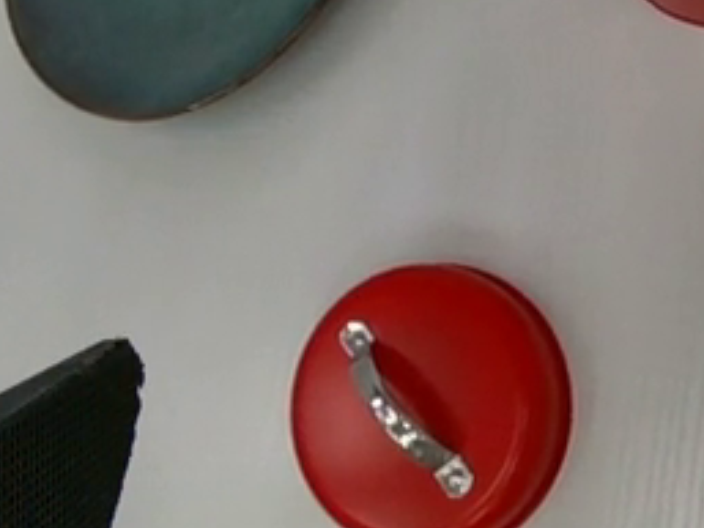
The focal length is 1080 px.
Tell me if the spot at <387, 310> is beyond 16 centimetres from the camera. yep
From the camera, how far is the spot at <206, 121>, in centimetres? 49.1 centimetres
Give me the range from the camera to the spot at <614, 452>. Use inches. 14.7 inches
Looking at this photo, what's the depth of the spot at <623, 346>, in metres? 0.378 metres
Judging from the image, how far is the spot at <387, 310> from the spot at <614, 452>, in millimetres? 98 millimetres
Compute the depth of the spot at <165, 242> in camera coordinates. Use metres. 0.491 metres
